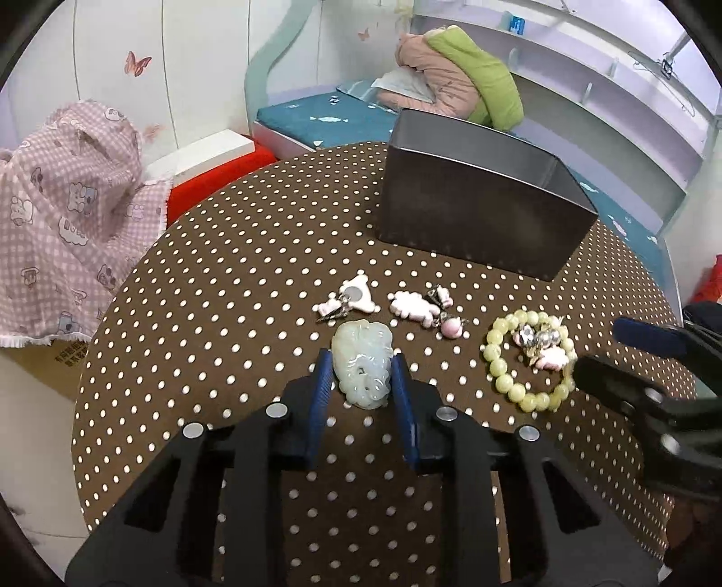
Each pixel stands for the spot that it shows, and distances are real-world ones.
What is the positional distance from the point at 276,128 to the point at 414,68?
730 mm

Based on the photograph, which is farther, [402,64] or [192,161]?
[402,64]

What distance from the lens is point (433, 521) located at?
0.086m

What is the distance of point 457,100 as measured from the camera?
938 millimetres

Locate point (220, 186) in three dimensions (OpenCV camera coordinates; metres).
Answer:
(-0.555, -0.411, 0.933)

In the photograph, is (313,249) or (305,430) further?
(313,249)

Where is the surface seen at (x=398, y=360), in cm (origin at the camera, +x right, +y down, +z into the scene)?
(1.6, 3.0, 11.6)

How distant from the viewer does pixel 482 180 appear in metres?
0.133

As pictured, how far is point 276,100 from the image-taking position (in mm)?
1128

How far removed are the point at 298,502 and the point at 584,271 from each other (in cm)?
27.2

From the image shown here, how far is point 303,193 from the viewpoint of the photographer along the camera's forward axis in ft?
0.694

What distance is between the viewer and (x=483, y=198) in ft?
0.464

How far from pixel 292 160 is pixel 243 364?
20.4 cm

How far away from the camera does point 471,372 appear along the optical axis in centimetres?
13.2

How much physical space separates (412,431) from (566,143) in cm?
172.8

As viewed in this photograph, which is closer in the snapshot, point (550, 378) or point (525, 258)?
point (550, 378)

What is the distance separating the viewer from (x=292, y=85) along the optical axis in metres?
1.117

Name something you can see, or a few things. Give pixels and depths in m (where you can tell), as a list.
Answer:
- pink patterned cloth [67, 216]
- pale green jade pendant [363, 368]: 0.121 m
- brown white-dotted cloth [225, 271]: 0.159 m
- dark metal box [478, 203]: 0.145 m
- yellow-green bead bracelet [528, 361]
